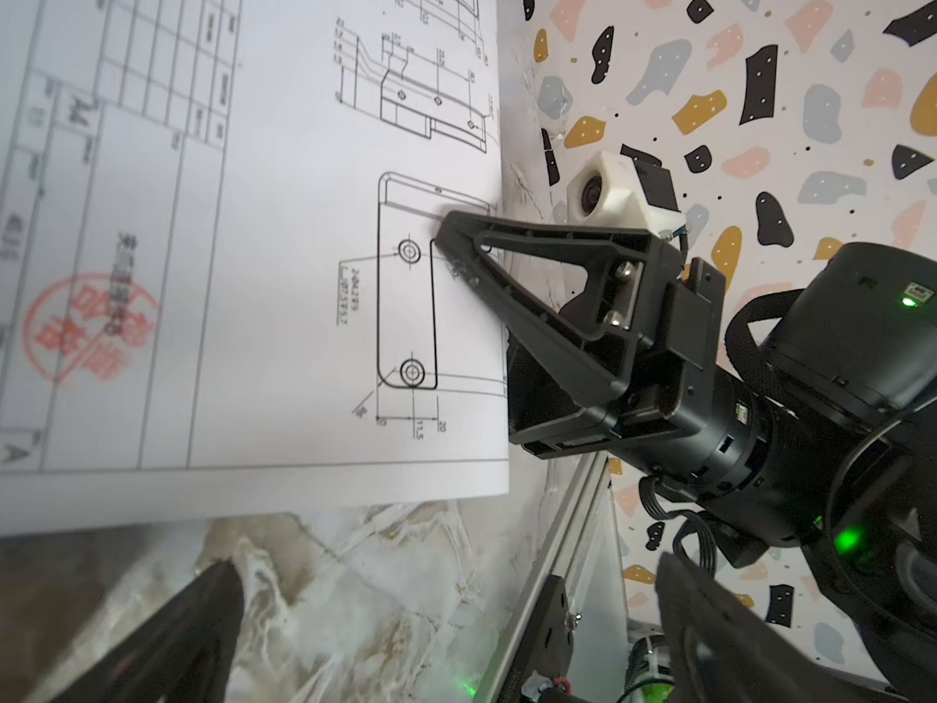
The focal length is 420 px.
How far are the fingers' ends from the red stamp seen at (73, 341)? In millimeters, please.
Answer: ~93 mm
How far is it from the fingertips to the drawing sheet seen at (199, 333)? In millimeters, please.
Answer: ~80 mm
